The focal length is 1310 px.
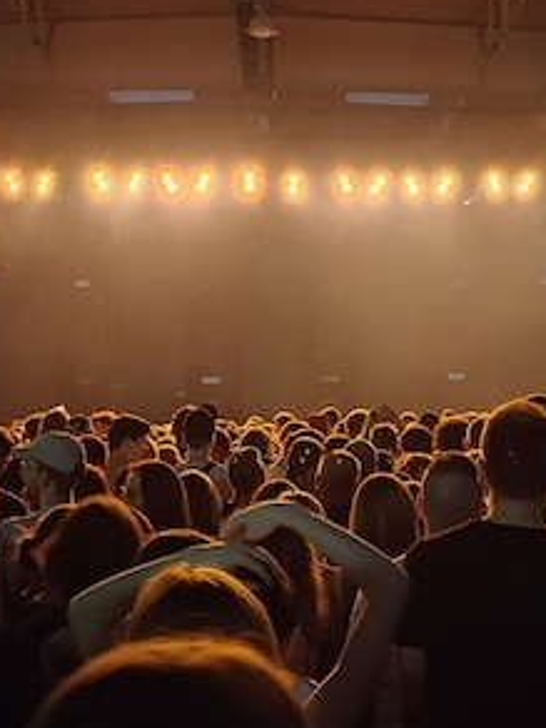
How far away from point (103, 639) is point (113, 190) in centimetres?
1966

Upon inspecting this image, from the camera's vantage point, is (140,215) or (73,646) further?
(140,215)

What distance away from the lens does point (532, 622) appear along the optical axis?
10.3 feet

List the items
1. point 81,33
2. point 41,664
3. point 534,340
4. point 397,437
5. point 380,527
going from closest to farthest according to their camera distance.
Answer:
point 41,664
point 380,527
point 397,437
point 81,33
point 534,340

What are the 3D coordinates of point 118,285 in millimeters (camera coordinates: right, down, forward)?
(-2662, -1363, 22874)

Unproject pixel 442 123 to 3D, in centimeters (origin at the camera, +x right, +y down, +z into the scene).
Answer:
(208, -296, 1595)

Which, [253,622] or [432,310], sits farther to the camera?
[432,310]

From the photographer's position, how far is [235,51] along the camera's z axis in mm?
15102

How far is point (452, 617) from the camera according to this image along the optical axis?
3.21m

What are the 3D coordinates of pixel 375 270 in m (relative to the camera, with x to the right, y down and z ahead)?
(1.80, -1.64, 22.94)

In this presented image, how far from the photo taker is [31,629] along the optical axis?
3.42 metres

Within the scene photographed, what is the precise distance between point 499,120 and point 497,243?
7.26m

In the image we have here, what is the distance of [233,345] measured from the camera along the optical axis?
22.8m

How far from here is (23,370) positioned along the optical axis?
22402 mm

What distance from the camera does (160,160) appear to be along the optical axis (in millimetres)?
16196

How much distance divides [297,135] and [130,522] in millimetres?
12558

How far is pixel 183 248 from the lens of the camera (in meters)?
23.0

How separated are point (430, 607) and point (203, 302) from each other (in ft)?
64.9

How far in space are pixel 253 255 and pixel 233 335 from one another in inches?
57.5

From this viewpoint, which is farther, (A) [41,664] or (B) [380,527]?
(B) [380,527]

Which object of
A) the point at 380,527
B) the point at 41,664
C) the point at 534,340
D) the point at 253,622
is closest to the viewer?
the point at 253,622

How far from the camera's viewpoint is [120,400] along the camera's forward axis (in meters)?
22.9

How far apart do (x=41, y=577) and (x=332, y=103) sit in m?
13.4
